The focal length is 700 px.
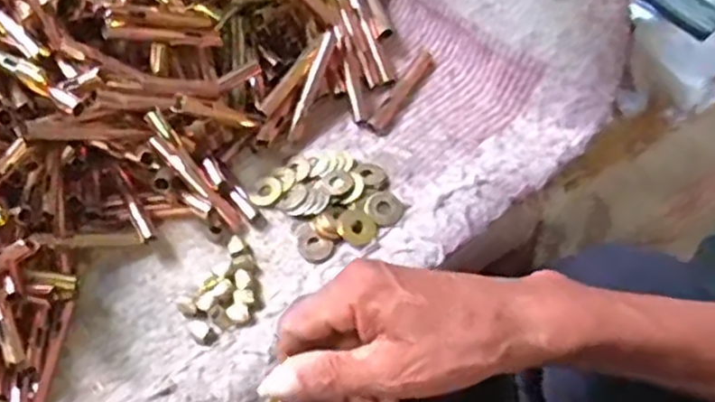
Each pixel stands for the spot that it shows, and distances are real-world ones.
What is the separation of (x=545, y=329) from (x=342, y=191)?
0.198 metres

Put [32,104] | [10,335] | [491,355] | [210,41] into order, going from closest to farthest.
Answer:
[491,355], [10,335], [32,104], [210,41]

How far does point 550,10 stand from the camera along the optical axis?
0.513 metres

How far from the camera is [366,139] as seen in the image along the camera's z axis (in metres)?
0.537

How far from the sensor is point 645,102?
24.13 inches

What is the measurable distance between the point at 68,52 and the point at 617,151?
451 mm

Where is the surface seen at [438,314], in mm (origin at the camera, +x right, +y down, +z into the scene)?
(37, 54, 337)

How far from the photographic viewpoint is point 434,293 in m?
0.344

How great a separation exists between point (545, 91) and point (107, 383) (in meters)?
0.367

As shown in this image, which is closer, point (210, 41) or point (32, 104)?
point (32, 104)

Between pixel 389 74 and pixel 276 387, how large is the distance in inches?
11.94

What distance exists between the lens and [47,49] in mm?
453

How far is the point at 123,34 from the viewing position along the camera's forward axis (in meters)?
0.468

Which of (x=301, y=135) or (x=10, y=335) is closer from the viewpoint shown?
(x=10, y=335)

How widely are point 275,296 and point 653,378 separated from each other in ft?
0.726

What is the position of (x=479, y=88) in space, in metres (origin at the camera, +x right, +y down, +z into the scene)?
(0.092, -0.086, 0.561)

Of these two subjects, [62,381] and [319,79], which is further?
[319,79]

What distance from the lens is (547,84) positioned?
53.1 centimetres

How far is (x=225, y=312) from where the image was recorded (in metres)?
0.439

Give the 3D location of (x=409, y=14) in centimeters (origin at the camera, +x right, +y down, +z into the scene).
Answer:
(4.1, -15.3, 59.4)

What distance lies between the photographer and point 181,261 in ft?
1.549

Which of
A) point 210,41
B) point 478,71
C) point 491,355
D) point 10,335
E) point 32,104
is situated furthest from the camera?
point 478,71

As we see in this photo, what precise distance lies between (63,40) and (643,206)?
496mm
